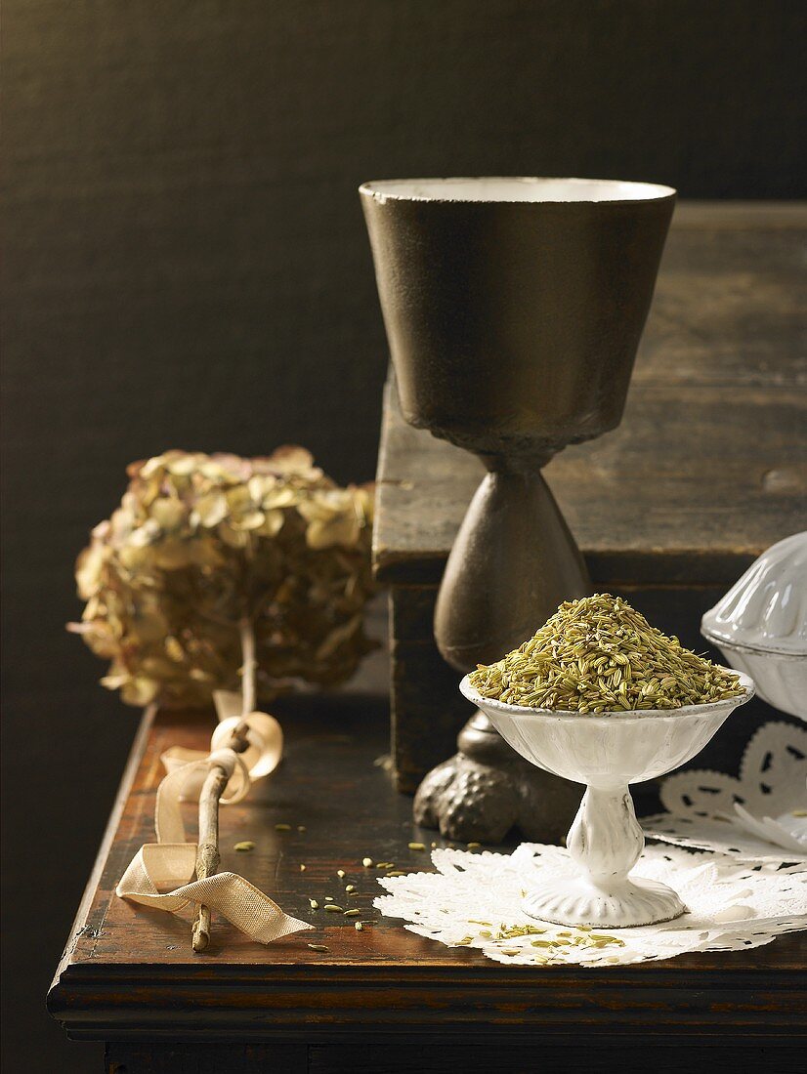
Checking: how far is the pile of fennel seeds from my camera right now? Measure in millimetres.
745
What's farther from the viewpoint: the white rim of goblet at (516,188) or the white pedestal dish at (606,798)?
white rim of goblet
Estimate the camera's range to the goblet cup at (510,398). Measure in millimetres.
843
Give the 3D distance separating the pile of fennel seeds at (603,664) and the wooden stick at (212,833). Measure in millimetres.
175
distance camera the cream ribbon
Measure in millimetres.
818
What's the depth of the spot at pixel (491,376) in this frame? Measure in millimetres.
840
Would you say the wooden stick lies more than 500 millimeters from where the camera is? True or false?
True
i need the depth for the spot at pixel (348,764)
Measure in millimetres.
975
